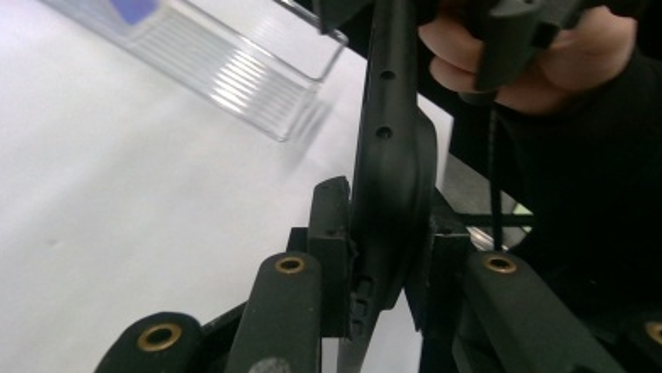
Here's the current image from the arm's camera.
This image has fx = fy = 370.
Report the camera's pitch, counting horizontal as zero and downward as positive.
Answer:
44°
